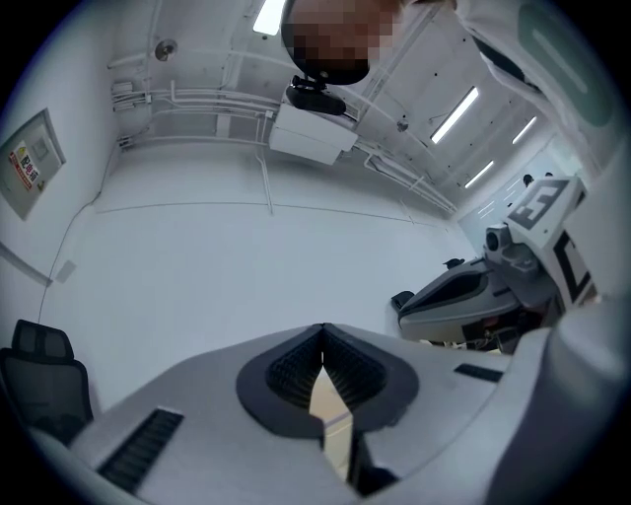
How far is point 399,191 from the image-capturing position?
9.287ft

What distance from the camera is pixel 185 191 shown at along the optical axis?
0.89 metres

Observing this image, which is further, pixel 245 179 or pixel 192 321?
pixel 245 179

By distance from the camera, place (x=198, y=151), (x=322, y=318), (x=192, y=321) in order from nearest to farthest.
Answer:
(x=192, y=321)
(x=322, y=318)
(x=198, y=151)

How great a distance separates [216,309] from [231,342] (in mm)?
196

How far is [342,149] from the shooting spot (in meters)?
1.55

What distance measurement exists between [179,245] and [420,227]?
327.1cm

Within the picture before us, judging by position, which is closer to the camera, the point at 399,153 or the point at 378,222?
the point at 378,222

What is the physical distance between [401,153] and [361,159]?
1.12m

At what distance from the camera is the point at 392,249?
165.8 centimetres

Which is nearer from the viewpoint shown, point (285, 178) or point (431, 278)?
point (285, 178)

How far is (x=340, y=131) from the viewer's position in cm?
133.6

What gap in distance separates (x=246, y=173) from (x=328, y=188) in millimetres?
915

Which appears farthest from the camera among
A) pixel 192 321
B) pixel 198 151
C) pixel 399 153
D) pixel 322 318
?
pixel 399 153

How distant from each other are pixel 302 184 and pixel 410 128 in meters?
2.40

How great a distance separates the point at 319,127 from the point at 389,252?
1548 mm

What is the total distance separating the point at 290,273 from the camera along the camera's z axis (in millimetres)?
989

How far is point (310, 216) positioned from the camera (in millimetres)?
1322

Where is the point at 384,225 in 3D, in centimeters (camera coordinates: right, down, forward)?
(87.4, -35.4, 182.8)

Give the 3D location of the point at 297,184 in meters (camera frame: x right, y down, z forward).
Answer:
(-0.207, -0.709, 1.474)

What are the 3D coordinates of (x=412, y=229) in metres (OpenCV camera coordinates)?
(1.575, -0.382, 2.195)

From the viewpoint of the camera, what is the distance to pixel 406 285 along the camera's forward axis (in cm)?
146.8

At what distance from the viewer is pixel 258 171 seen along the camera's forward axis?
1328 mm
